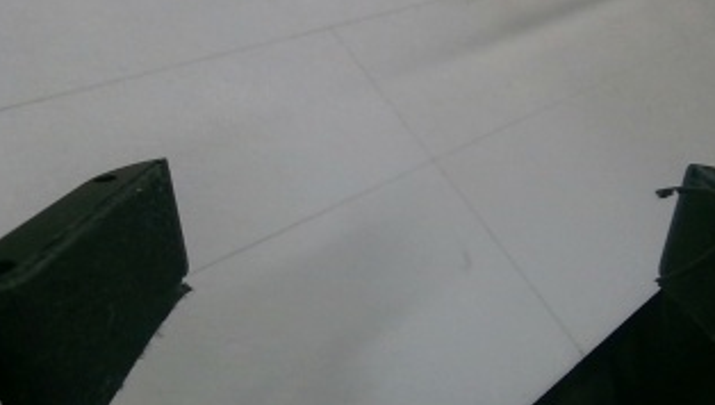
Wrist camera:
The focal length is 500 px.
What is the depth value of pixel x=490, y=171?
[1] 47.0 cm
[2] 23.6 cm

2

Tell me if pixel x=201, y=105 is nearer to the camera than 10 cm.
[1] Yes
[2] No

2

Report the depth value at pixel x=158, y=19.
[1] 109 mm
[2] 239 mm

2

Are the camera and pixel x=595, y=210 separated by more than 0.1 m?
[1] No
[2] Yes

2

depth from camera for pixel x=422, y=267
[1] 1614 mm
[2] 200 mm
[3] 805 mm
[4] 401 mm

2

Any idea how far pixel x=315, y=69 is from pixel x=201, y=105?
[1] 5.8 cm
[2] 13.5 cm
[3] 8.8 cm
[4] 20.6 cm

1

